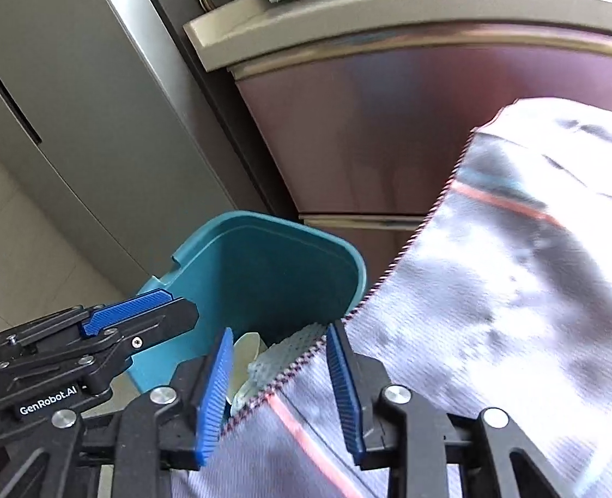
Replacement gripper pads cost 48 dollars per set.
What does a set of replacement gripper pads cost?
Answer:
A set of replacement gripper pads costs 48 dollars.
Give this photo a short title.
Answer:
Gripper, cloth and teal bin
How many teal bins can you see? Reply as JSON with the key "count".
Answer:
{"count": 1}
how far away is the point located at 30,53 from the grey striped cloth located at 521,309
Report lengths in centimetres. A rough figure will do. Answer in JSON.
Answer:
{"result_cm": 76}
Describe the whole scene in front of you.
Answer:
A black gripper with blue pads is in front of a pale cloth with reddish stripes and a stitched edge. Behind the cloth is an open teal bin with some pale items inside. Dark reddish cabinet fronts under a light countertop and a grey panel stand in the background.
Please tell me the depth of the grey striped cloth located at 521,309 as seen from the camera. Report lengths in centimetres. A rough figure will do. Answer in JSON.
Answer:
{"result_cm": 12}
